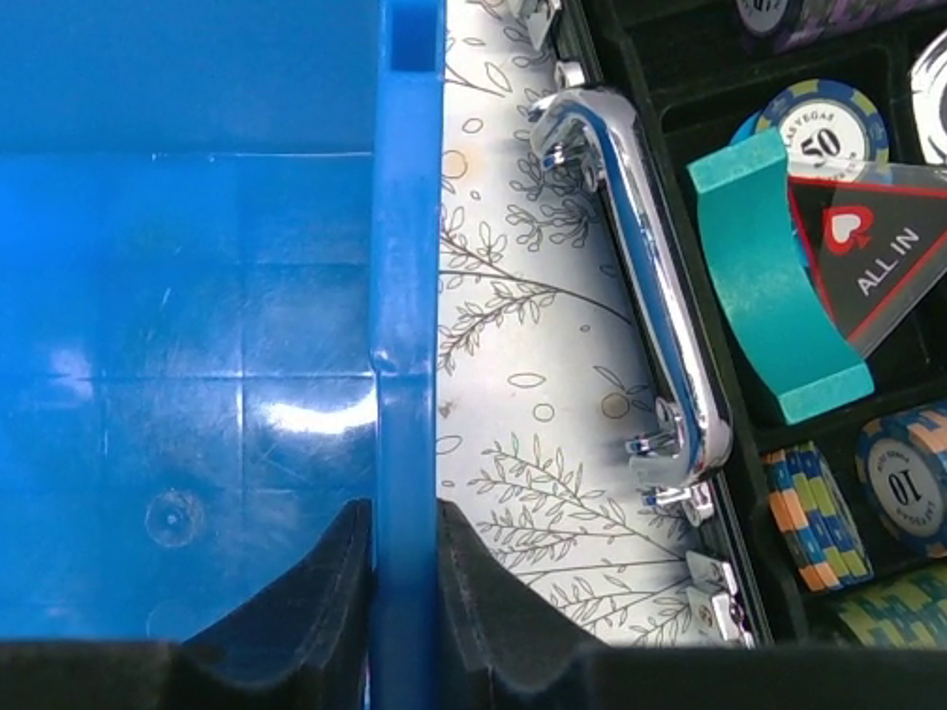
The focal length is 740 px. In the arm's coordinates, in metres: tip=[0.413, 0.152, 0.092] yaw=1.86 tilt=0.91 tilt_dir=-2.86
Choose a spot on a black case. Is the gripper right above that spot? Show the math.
Black case: pixel (652, 32)
Where the gripper would land: (401, 520)
Gap right in the image ≈ 0.075 m
Gap up in the image ≈ 0.138 m
Image right, in the arm's axes = (cos(yaw), sin(yaw)) = (cos(1.86), sin(1.86)) = (-0.285, 0.958)
Image up, in the arm's axes = (-sin(yaw), cos(yaw)) = (-0.958, -0.285)
Move = gap right × image right + gap up × image up = 0.075 × (-0.285, 0.958) + 0.138 × (-0.958, -0.285) = (-0.154, 0.033) m
New position = tip + move = (0.413, 0.152) + (-0.154, 0.033) = (0.259, 0.185) m
Length of the move = √((-0.154)² + 0.033²) = 0.157 m
Lined up (within 0.02 m)? 0.157 ≥ 0.02, so no
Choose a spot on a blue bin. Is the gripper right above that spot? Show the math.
Blue bin: pixel (121, 201)
Where the gripper would land: (401, 520)
Gap right in the image ≈ -0.084 m
Gap up in the image ≈ 0.089 m
Image right, in the arm's axes = (cos(yaw), sin(yaw)) = (cos(1.86), sin(1.86)) = (-0.285, 0.958)
Image up, in the arm's axes = (-sin(yaw), cos(yaw)) = (-0.958, -0.285)
Move = gap right × image right + gap up × image up = -0.084 × (-0.285, 0.958) + 0.089 × (-0.958, -0.285) = (-0.061, -0.106) m
New position = tip + move = (0.413, 0.152) + (-0.061, -0.106) = (0.352, 0.046) m
Length of the move = √((-0.061)² + (-0.106)²) = 0.122 m
Lined up (within 0.02 m)? 0.122 ≥ 0.02, so no
